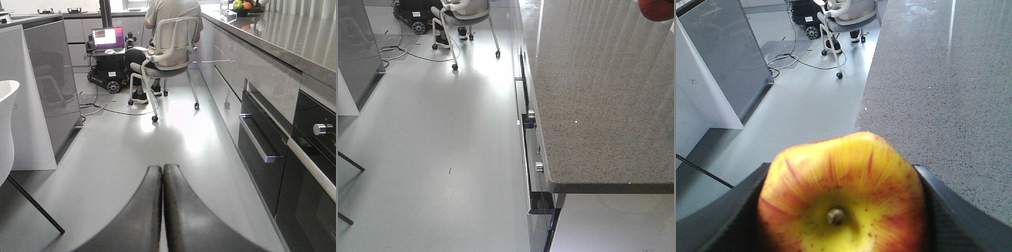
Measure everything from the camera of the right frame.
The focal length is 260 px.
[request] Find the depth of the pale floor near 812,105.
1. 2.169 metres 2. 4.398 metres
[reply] 1. 2.169 metres
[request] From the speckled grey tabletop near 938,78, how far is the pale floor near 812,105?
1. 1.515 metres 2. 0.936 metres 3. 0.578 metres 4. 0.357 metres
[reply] 1. 1.515 metres
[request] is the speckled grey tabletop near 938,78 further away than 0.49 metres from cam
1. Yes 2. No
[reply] 1. Yes
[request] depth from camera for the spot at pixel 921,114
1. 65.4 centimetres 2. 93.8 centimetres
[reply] 1. 65.4 centimetres
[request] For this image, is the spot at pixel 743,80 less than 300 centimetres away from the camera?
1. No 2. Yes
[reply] 2. Yes
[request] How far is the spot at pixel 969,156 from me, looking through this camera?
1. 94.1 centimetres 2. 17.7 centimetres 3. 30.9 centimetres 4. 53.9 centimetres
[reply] 4. 53.9 centimetres
